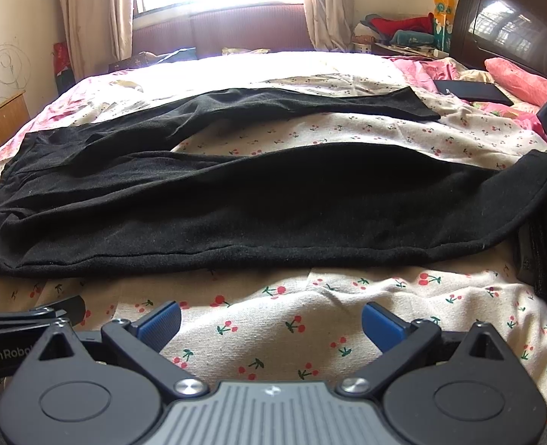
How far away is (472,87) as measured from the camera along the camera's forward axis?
60.8cm

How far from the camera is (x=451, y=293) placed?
16.3 centimetres

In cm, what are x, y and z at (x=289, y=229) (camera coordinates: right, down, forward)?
(1.2, 0.5, 20.9)

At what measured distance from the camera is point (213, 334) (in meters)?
0.145

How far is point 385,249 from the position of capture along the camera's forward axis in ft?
0.650

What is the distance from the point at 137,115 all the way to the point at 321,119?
0.325 meters

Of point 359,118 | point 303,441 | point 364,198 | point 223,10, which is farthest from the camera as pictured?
point 223,10

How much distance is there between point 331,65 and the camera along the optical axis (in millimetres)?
652

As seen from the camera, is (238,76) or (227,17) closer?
(238,76)

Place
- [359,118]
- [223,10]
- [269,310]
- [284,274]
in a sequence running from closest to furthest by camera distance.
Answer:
[269,310]
[284,274]
[359,118]
[223,10]

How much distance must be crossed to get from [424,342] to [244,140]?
311 millimetres

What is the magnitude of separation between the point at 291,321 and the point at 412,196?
0.170 m

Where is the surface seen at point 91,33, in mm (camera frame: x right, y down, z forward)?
(-1436, -1529, 1515)

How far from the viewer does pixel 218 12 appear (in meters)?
1.661

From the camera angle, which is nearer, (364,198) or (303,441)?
(303,441)

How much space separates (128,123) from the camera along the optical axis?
431 mm

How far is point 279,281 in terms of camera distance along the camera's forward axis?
173mm

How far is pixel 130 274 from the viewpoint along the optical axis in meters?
0.177

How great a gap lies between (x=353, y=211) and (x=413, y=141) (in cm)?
17.6

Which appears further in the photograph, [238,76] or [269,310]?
[238,76]

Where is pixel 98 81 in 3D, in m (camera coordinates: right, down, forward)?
(-0.819, -0.677, 1.024)

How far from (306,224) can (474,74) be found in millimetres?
941

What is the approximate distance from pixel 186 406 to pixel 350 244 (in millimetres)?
175
